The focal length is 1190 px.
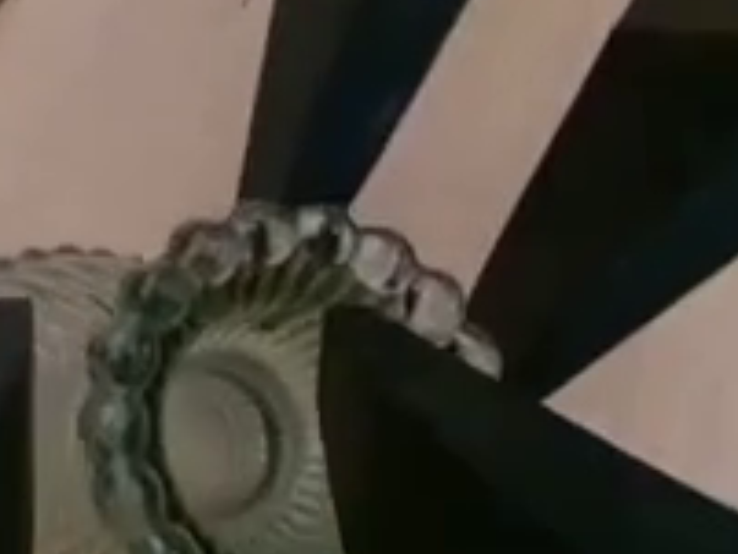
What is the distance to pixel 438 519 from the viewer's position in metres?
0.085

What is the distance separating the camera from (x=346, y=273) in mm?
128

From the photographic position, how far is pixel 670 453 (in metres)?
0.225

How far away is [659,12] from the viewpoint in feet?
0.514

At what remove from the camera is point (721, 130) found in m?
0.141

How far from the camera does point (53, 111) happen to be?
0.614 feet

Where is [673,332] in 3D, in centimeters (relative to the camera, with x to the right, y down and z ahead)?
(5.1, 0.9, 23.1)

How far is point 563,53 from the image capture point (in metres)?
0.233

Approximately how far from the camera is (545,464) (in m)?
0.080

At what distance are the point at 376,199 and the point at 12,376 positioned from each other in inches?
5.02

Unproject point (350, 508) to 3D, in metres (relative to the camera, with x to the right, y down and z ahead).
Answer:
(-0.002, 0.019, 0.102)

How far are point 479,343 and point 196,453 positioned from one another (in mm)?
33

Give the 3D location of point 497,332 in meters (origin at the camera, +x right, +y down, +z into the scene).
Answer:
(0.014, 0.006, 0.149)

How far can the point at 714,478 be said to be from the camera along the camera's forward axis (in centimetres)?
22.7
